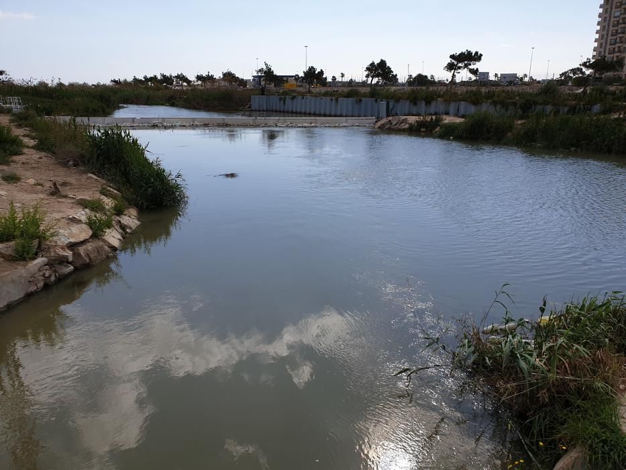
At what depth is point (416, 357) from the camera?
5.32m

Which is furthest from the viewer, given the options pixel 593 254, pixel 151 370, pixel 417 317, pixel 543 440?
pixel 593 254

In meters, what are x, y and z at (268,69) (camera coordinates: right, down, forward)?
(-6.89, -25.36, 68.69)

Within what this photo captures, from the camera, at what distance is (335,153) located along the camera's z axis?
2144 centimetres

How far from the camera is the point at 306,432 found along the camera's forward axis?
4219 mm

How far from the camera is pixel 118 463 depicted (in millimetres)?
3844

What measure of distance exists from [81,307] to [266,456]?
13.8 ft

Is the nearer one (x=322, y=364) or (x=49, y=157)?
(x=322, y=364)

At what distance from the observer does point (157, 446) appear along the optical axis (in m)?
4.02

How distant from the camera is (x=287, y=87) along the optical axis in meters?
69.5

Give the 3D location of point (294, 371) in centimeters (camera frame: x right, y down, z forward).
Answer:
(-21, 155, 509)

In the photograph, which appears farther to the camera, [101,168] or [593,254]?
[101,168]

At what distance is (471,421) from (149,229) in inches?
323

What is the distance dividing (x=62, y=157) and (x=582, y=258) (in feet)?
44.2

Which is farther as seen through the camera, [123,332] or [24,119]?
[24,119]

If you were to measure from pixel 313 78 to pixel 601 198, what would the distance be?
67.8m

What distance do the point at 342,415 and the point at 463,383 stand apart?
4.49 ft

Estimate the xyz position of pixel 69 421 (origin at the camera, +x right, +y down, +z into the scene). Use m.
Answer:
(-2.34, 1.79, 4.31)

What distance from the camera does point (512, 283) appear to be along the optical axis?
23.7 feet

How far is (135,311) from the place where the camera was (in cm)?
653

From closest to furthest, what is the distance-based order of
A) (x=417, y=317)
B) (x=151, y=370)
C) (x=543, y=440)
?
(x=543, y=440) < (x=151, y=370) < (x=417, y=317)

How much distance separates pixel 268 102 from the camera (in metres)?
52.4

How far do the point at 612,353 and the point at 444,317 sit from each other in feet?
6.93
